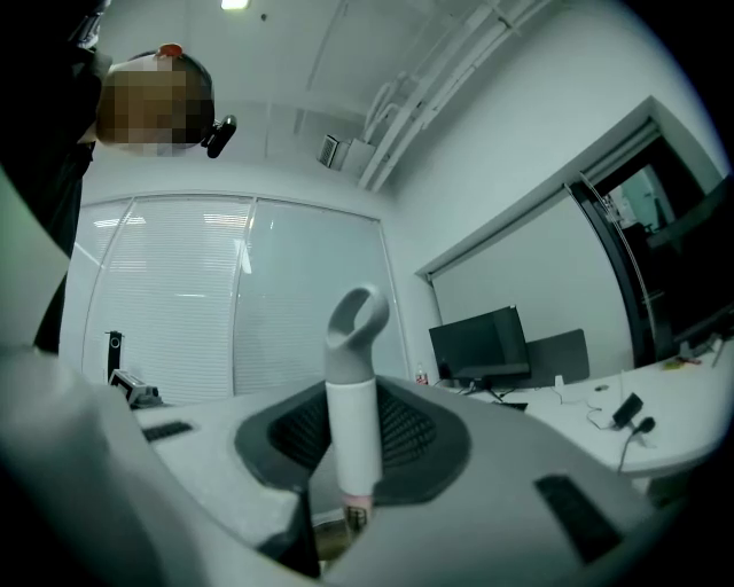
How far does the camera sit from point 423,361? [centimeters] roughly 127.6 centimeters
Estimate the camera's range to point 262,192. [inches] roughly 47.7 inches
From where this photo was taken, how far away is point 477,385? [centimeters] roughly 88.9 centimeters
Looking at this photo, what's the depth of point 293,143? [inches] roughly 62.5 inches
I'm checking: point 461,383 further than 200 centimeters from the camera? no
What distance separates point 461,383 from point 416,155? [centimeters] roughly 215.0 centimeters
